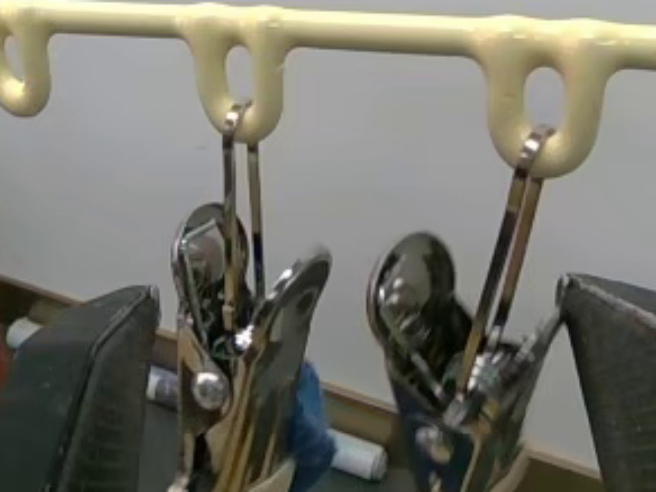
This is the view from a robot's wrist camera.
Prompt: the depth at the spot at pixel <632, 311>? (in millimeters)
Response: 90

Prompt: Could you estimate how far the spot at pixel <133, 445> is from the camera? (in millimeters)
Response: 91

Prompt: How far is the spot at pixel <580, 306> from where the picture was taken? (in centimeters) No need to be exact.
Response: 11

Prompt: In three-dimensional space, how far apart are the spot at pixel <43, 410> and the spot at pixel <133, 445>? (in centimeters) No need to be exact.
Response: 2

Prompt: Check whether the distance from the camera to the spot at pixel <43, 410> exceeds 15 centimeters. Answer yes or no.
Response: no

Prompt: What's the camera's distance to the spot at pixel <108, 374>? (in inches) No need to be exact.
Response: 3

